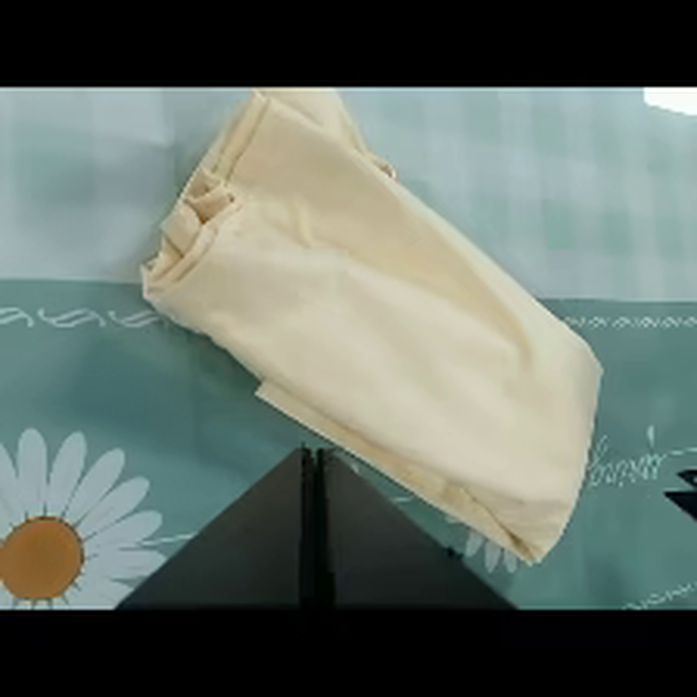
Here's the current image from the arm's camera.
[request] Depth reading at the point at 443,113, in centimetres? Number only.
[reply] 51.9
[request] what is distance of the point at 191,206 to the camera
Use centimetres. Number only.
[reply] 38.2
[request] Is the point at 135,390 less than 87 centimetres from the camera?
[reply] yes
[request] Find the distance between the point at 82,197 and the camera. Use centimetres. Number only.
[reply] 36.7
[request] How far into the scene is the point at 353,206, counting from the camera, in centimetres? Number only.
[reply] 41.2
[request] Determine whether the point at 514,253 is located at a distance greater than 93 centimetres from the camera.
[reply] no
